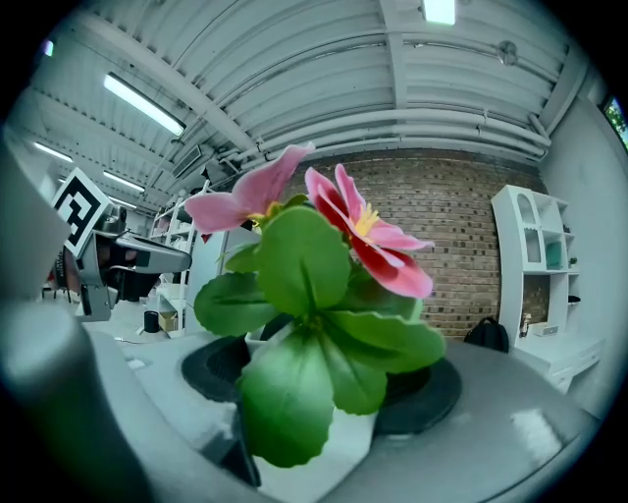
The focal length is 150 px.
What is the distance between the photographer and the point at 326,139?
133.7cm

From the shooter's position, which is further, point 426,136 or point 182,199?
point 182,199

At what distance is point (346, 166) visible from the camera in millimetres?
1501

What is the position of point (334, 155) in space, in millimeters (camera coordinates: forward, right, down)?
(1595, 225, -1118)

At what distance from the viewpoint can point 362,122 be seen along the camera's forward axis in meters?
1.09

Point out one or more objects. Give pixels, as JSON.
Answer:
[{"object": "flowers", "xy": [324, 295]}]

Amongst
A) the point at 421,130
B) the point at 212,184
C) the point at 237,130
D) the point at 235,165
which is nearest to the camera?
the point at 421,130

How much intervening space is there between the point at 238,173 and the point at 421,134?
235.1 cm

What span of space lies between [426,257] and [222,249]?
5.459ft

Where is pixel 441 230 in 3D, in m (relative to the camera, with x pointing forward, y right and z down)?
(1.044, 1.078, -0.162)

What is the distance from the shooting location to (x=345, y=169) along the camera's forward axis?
1496mm

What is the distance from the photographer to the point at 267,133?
1632 mm

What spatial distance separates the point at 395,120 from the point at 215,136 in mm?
2298

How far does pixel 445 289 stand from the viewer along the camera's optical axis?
94.2 cm

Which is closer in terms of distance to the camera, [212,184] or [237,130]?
[237,130]

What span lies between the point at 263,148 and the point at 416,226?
178.5cm

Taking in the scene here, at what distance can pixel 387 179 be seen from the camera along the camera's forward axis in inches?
51.55

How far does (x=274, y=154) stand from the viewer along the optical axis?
5.133 feet
